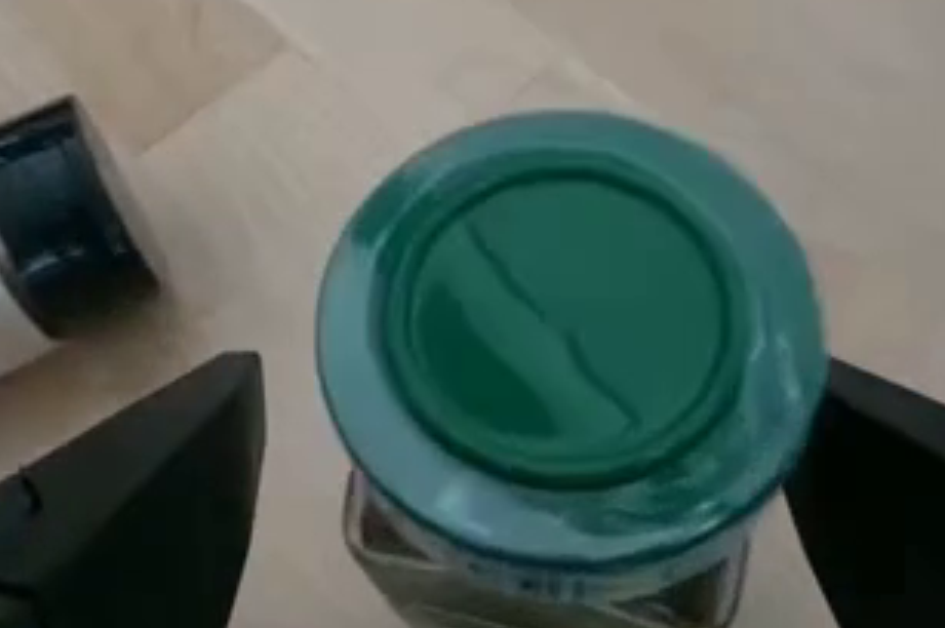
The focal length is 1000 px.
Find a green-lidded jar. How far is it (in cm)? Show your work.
Location: (574, 383)
Edges: (319, 323), (796, 458)
Size in the image = √((796 - 319)² + (458 - 323)²) = 496 px
True size ≈ 3.9 cm
Depth = focal length × true size / size in the image = 1000 × 3.9 / 496 = 7.9 cm
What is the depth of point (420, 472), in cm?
7.6
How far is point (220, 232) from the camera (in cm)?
22.3
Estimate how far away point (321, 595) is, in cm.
17.9
